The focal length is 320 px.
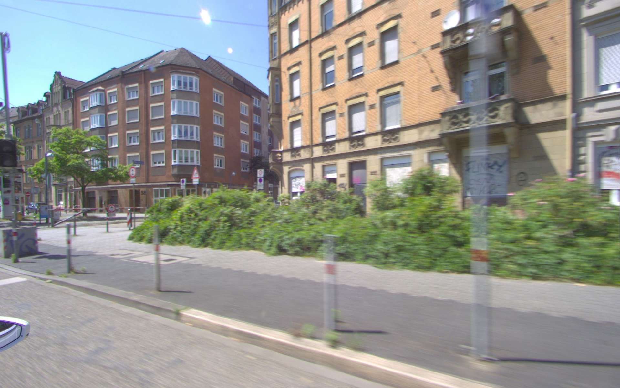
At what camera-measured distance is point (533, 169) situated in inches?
482

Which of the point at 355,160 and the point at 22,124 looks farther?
the point at 22,124

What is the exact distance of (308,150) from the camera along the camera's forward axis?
71.3 ft

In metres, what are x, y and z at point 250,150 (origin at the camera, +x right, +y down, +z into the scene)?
(-9.15, -7.14, 48.05)

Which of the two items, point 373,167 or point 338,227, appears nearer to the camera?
point 338,227

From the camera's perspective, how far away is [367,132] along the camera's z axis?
18175 millimetres

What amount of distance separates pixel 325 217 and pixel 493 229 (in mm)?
4953

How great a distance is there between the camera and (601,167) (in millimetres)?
11074

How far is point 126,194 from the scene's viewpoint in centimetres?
3949

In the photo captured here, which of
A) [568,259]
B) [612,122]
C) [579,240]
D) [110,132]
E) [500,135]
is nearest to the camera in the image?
[568,259]

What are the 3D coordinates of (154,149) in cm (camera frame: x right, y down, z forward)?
(-1854, -577, 3761)

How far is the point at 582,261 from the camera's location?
525cm

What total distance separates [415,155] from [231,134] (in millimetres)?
32715

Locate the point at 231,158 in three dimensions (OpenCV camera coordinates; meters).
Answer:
(-10.84, -5.49, 43.65)

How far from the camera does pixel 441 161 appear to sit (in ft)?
49.6

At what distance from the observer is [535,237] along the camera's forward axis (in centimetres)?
643

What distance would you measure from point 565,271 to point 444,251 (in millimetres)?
1902

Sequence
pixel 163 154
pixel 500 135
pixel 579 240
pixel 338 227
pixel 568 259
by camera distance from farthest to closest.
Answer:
pixel 163 154 > pixel 500 135 > pixel 338 227 > pixel 579 240 > pixel 568 259

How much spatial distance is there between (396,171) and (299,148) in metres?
7.85

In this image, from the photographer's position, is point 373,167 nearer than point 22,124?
Yes

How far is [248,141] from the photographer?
1871 inches

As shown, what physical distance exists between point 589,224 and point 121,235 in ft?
48.8

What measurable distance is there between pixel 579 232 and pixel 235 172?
41.5 metres
